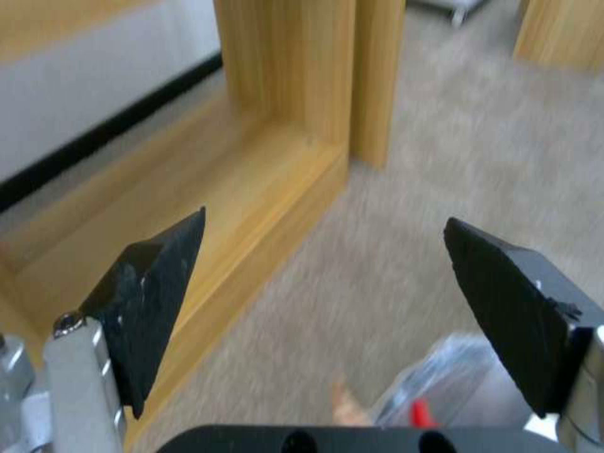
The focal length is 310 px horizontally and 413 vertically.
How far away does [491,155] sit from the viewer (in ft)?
2.746

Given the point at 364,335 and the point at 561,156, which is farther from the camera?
the point at 561,156

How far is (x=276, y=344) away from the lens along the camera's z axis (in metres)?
0.523

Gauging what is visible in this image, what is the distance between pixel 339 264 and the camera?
622 millimetres

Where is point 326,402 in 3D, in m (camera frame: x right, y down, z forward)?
(0.039, 0.199, 0.465)

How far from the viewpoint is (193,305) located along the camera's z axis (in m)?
0.462

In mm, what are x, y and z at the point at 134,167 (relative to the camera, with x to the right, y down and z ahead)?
(-364, -100, 667)

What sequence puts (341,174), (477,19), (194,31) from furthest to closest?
(477,19) → (194,31) → (341,174)

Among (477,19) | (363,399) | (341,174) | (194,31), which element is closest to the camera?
(363,399)

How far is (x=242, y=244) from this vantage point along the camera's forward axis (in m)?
0.522

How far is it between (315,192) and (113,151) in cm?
64.5

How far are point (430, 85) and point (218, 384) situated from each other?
1.026 meters

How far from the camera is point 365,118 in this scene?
2.226ft

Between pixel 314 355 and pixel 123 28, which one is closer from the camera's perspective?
pixel 314 355

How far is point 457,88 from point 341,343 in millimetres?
900

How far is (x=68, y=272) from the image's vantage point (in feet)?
1.681

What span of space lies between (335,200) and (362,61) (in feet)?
0.747

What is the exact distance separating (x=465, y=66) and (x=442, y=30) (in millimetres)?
322

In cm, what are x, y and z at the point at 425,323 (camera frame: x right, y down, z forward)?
(22.8, 12.9, 55.6)

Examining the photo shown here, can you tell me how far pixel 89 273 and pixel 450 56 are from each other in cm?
134.6

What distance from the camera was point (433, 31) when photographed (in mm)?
1418

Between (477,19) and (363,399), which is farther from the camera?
(477,19)

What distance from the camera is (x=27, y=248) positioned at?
0.550m
